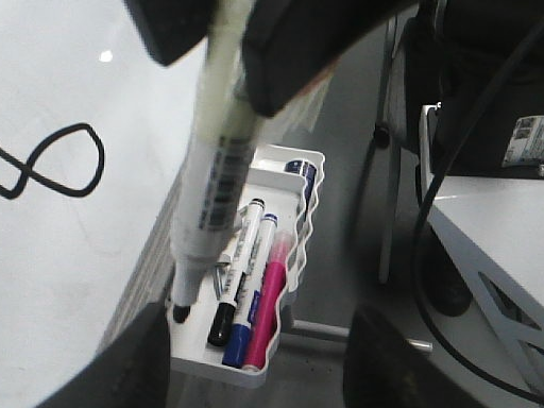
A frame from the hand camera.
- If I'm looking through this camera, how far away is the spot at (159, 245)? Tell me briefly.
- It's 26.8 cm away.
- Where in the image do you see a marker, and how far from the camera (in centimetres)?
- (209, 170), 11.3 cm
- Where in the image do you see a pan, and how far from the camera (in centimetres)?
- I can't see the pan here.
